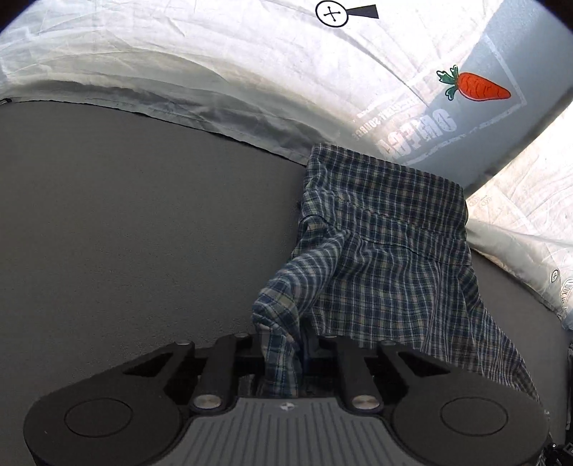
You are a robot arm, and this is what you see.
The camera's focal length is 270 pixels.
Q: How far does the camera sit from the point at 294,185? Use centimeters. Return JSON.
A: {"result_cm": 23.1}
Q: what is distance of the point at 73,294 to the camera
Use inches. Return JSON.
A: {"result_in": 4.7}
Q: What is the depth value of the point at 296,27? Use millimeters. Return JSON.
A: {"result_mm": 184}
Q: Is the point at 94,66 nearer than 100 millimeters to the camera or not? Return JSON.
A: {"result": false}
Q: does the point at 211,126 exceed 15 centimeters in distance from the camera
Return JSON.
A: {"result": true}
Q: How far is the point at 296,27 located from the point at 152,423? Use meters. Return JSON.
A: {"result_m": 0.289}
